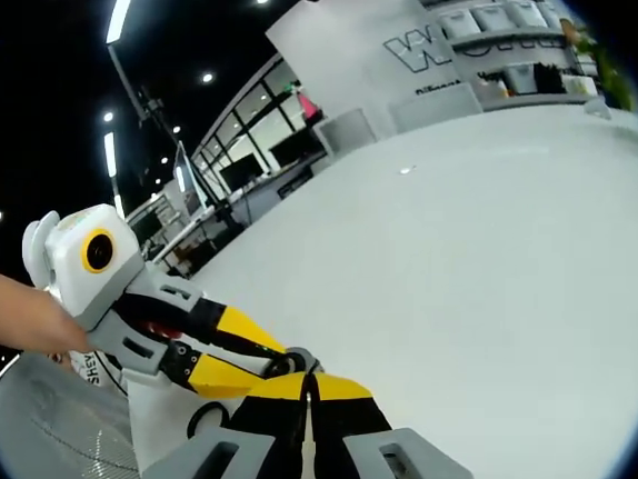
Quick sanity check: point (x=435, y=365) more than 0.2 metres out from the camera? No.
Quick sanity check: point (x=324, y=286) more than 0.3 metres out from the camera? No.
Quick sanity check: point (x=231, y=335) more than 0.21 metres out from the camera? No.
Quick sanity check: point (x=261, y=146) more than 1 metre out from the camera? Yes.
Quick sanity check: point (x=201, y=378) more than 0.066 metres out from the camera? Yes.
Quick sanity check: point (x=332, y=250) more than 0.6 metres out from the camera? No.
